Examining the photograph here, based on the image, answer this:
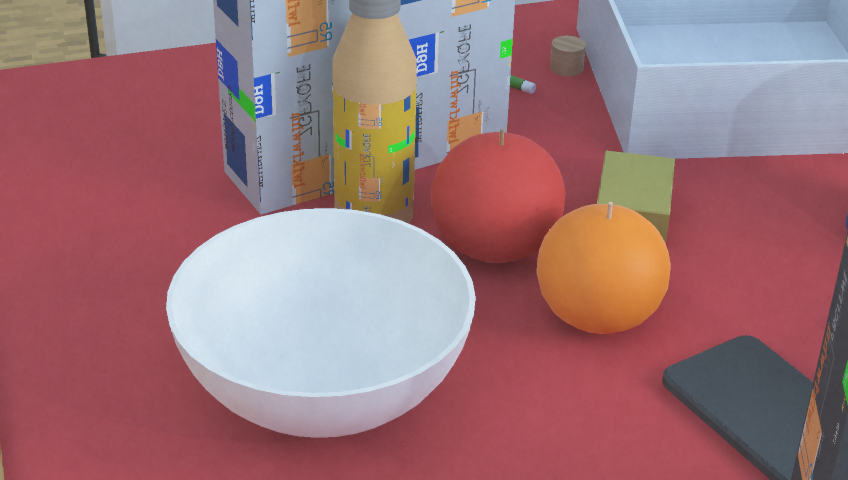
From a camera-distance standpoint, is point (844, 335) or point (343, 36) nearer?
point (844, 335)

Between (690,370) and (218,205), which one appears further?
(218,205)

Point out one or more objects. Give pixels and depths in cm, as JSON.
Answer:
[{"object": "cylinder", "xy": [567, 55], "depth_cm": 109.2}, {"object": "bottle", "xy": [374, 112], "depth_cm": 87.9}]

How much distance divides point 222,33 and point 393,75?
11.9 centimetres

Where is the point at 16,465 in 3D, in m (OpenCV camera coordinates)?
(-0.208, 0.115, 0.758)

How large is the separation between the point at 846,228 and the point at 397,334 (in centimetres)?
30.8

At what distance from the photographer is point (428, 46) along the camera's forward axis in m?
0.943

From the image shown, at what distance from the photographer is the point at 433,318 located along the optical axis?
819 mm

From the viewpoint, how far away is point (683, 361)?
2.703 ft

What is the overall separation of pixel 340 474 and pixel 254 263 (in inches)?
5.61

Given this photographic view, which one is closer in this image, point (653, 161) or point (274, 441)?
point (274, 441)

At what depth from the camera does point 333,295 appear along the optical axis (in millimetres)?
849

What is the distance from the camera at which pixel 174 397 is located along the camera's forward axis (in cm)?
80.3

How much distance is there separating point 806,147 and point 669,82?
11.5 centimetres

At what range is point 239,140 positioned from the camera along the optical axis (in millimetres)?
941

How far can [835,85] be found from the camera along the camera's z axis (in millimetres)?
990

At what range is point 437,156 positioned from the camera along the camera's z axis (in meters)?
0.996

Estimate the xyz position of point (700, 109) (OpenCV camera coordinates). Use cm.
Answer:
(18.4, -8.7, 99.1)
